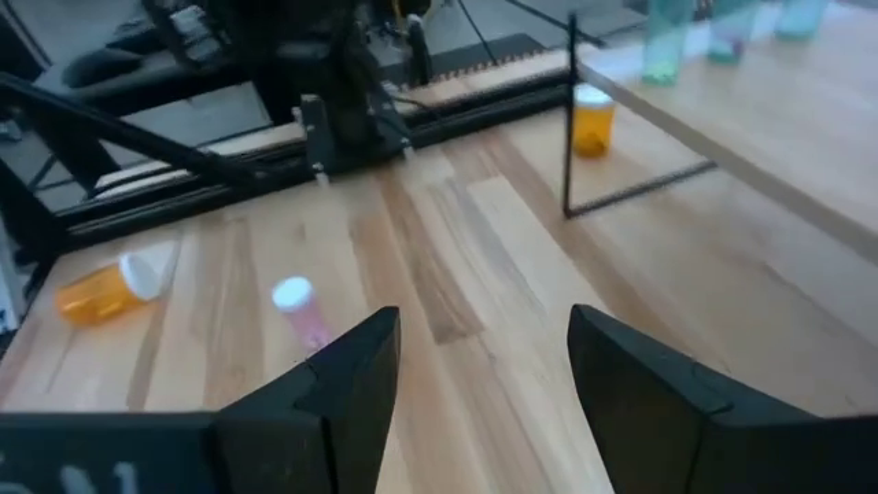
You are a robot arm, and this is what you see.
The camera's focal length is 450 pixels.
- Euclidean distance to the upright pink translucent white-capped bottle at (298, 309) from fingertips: 22.8cm
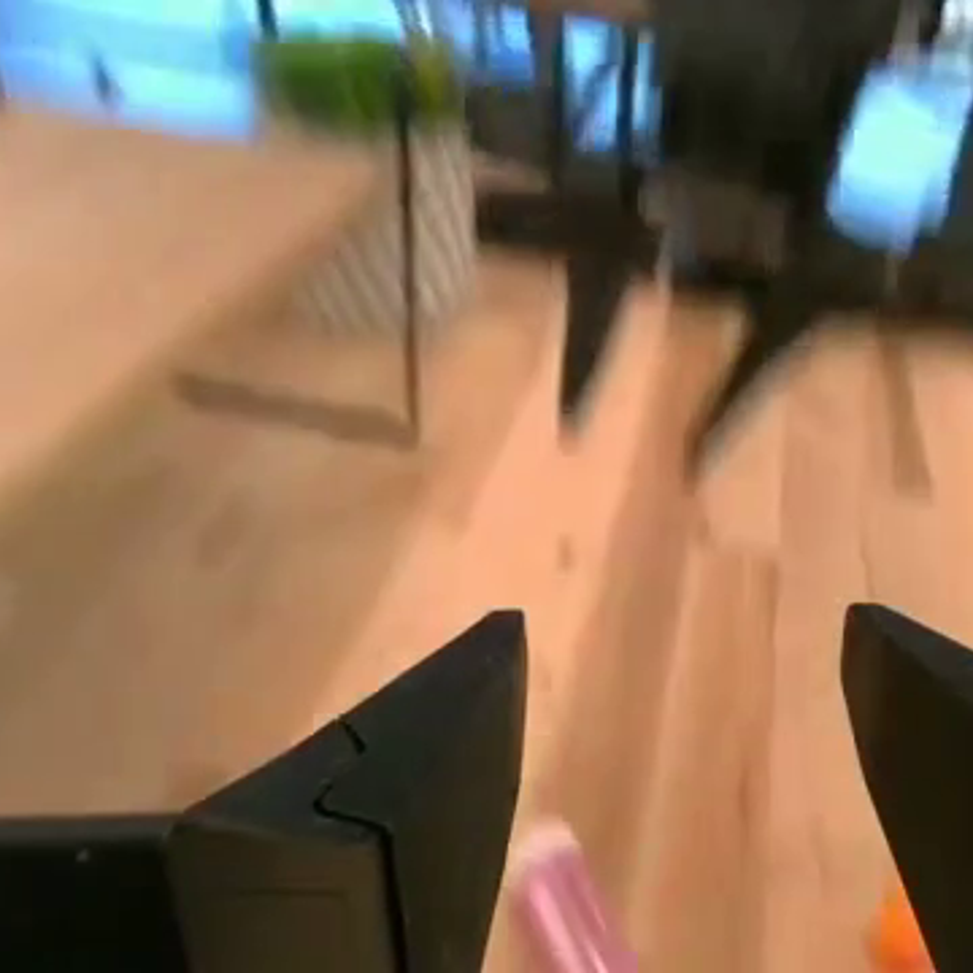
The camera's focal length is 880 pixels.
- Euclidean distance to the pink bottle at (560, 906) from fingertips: 21.3cm
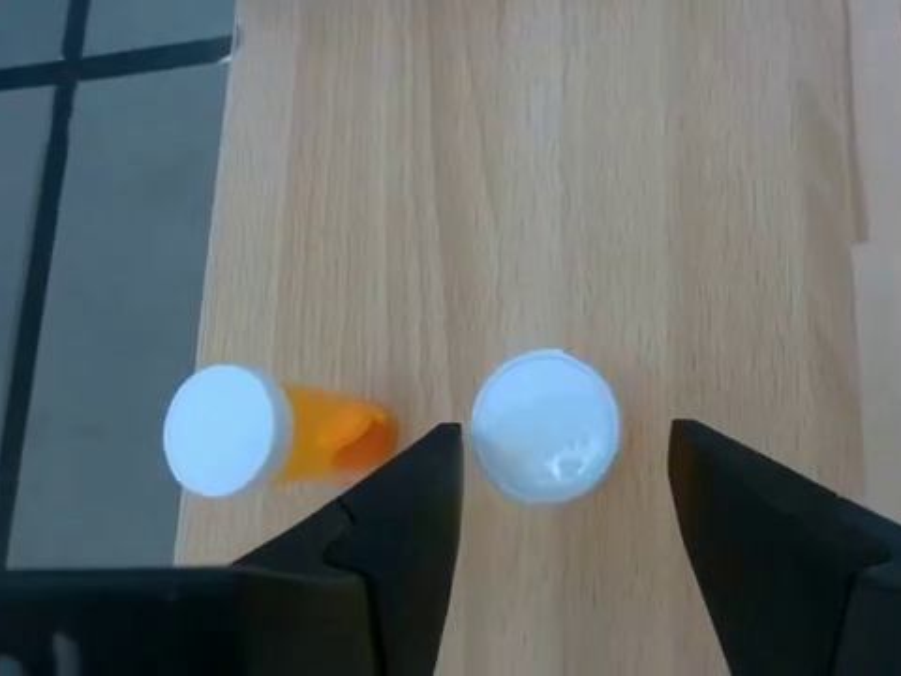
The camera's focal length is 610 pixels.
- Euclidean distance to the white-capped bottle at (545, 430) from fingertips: 0.9cm
